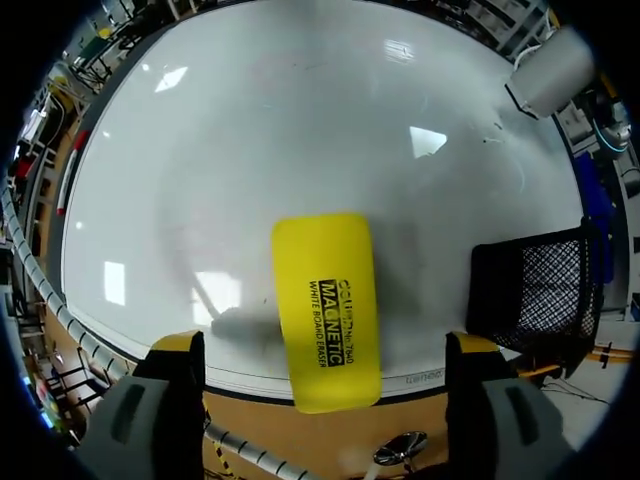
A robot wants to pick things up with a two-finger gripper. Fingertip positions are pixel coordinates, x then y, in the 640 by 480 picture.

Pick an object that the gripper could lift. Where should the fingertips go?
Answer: [[267, 322], [387, 308]]

